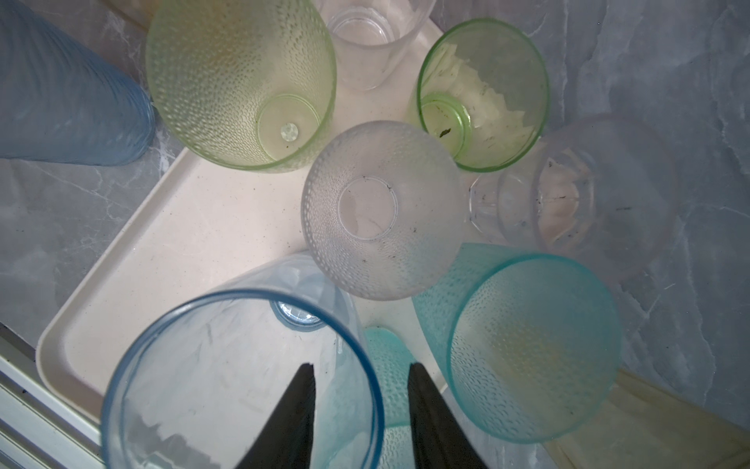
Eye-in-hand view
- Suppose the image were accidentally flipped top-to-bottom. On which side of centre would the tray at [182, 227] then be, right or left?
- Left
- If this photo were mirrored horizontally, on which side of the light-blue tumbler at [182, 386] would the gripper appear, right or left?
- Left
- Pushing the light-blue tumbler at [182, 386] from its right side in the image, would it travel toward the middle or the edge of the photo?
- The edge
